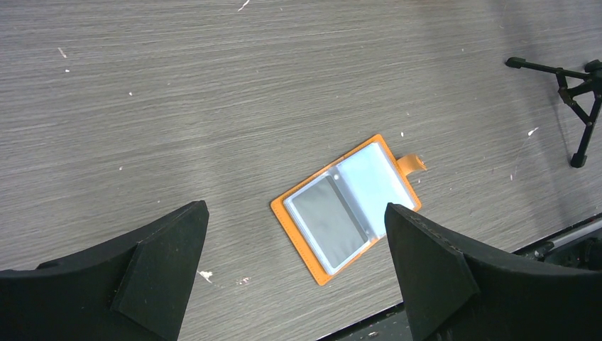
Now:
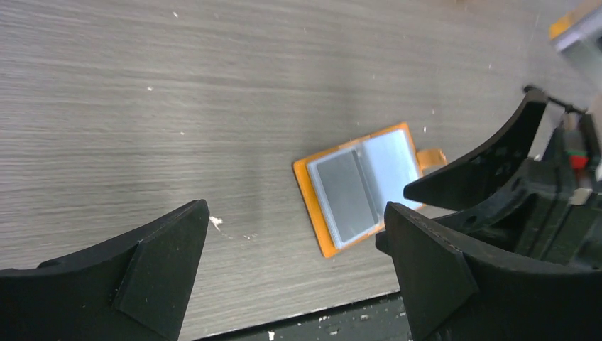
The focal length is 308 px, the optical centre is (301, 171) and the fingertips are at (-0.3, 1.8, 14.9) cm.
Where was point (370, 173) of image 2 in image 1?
[350, 194]
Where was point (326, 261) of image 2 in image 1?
[323, 288]
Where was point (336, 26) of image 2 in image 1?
[288, 58]
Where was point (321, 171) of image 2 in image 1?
[298, 204]
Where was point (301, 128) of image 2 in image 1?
[272, 167]
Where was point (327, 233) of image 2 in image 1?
[317, 262]
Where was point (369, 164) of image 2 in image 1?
[347, 186]
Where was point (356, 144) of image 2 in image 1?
[330, 169]
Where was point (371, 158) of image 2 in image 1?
[348, 178]
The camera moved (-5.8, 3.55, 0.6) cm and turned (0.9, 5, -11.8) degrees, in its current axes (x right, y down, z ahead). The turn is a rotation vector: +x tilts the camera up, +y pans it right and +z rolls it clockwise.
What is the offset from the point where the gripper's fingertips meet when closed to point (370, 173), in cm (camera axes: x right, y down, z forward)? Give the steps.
Match in image 1: (350, 194)
Lens distortion: small
With the camera's turn undone = (350, 194) rotated by (-0.9, -5, 11.8) degrees = (317, 205)
Parallax in x = 317 - 370 = -53 px
Pixels from centre = 317 - 301 = 16 px
Depth = (focal length * move right - pixels from centre * move ahead) / parallax = (308 * (-5.8) - 16 * 0.6) / (-53) = (-1786.4 - 9.6) / (-53) = -1796 / (-53) = 33.9 cm
Right of the camera = (x - centre x) * depth / focal length = (370 - 301) * 33.9 / 308 = 7.6 cm
Down from the camera = (y - centre y) * depth / focal length = (173 - 171) * 33.9 / 308 = 0.2 cm
From the fingertips = (right, down, depth) - fingertips = (7.6, 0.2, 33.9) - (-0.3, 1.8, 14.9) = (7.9, -1.6, 19.0) cm
Between the fingers? no
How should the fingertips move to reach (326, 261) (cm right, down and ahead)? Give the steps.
Match in image 1: (323, 288)
Lens distortion: small
With the camera's turn undone = (323, 288) rotated by (-0.9, -5, 11.8) degrees = (271, 293)
Parallax in x = 271 - 326 = -55 px
Pixels from centre = 271 - 301 = -30 px
Depth = (focal length * move right - pixels from centre * move ahead) / parallax = (308 * (-5.8) - (-30) * 0.6) / (-55) = (-1786.4 - (-18)) / (-55) = -1768.4 / (-55) = 32.2 cm
Right of the camera = (x - centre x) * depth / focal length = (326 - 301) * 32.2 / 308 = 2.6 cm
Down from the camera = (y - centre y) * depth / focal length = (261 - 171) * 32.2 / 308 = 9.4 cm
From the fingertips = (right, down, depth) - fingertips = (2.6, 9.4, 32.2) - (-0.3, 1.8, 14.9) = (2.9, 7.6, 17.3) cm
Between the fingers? no
